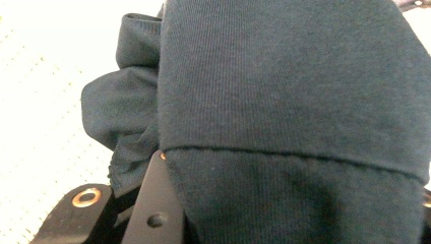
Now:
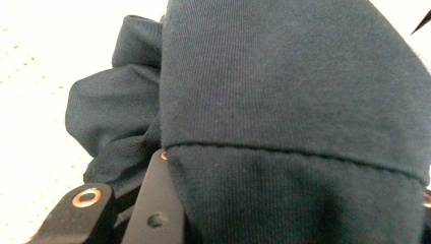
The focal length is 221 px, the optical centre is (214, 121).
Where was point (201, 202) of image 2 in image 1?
moved
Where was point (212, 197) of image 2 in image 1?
moved
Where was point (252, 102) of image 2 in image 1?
moved
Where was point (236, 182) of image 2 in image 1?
moved
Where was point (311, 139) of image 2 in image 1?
moved
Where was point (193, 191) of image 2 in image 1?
moved
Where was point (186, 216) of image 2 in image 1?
on the gripper
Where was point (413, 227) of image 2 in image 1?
on the gripper
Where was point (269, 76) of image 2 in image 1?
moved
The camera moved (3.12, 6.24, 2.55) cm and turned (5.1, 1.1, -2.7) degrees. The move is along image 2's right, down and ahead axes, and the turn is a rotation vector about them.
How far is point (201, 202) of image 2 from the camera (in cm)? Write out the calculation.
Same point in image 1: it moved, so can't triangulate
Depth by eye ≈ 5.8 cm
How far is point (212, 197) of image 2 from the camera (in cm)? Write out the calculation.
Same point in image 1: it moved, so can't triangulate
Depth by eye ≈ 5.8 cm
